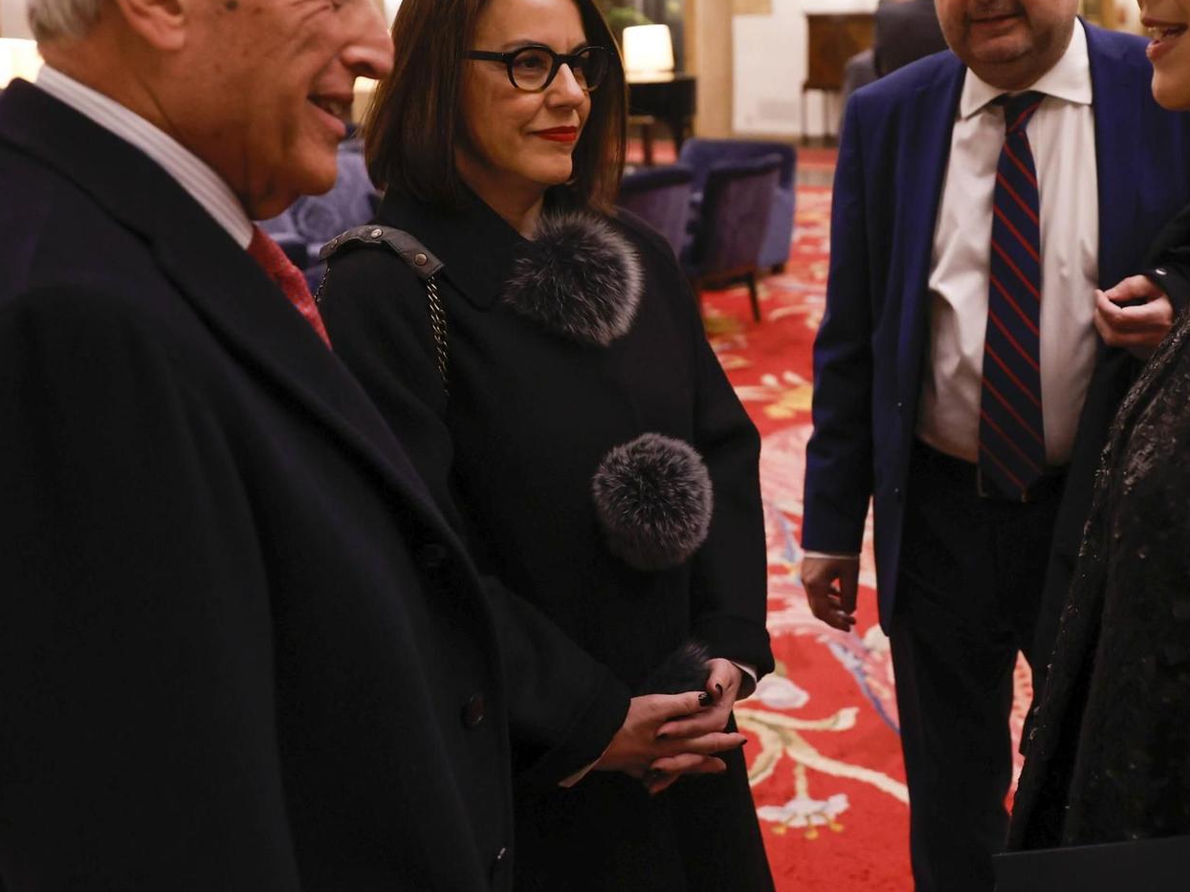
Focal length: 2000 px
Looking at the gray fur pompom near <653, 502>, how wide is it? Approximately 0.12 metres.
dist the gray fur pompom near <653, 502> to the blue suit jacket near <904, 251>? Best guess: 0.46 metres.
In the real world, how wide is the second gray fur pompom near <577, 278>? About 0.11 metres, judging by the image.
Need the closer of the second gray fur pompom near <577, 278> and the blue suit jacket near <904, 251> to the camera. Going with the second gray fur pompom.
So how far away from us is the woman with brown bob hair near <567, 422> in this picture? Around 1.69 metres.
